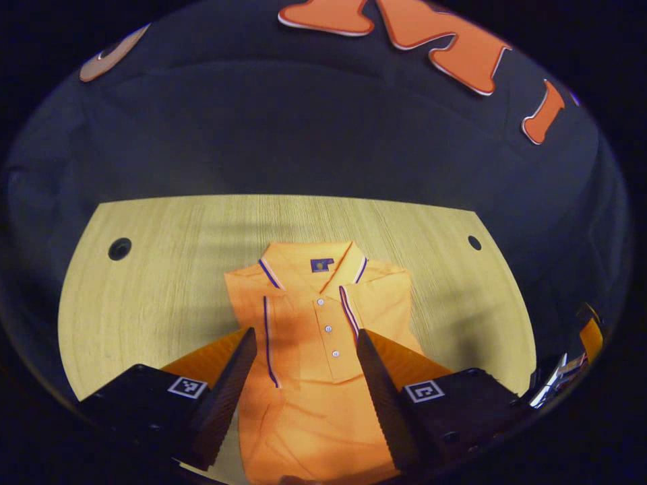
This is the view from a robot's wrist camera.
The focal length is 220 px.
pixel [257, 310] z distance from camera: 29.4 centimetres
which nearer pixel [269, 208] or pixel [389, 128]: Pixel [389, 128]
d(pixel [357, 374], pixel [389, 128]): 48.9 centimetres
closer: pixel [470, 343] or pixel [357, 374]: Pixel [357, 374]
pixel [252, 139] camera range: 33.2 centimetres
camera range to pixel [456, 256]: 47.2 centimetres
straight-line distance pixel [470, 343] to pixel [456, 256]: 24.6 centimetres
